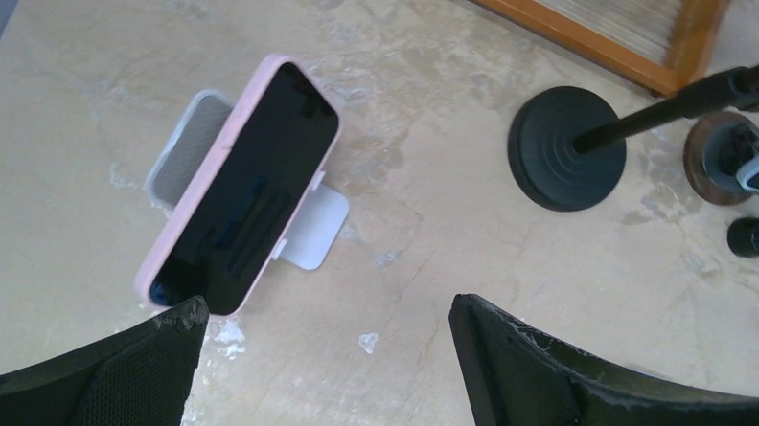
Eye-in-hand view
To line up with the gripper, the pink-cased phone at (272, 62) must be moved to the right in this image.
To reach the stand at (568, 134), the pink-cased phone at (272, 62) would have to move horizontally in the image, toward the right.
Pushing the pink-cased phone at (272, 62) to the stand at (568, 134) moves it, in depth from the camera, farther
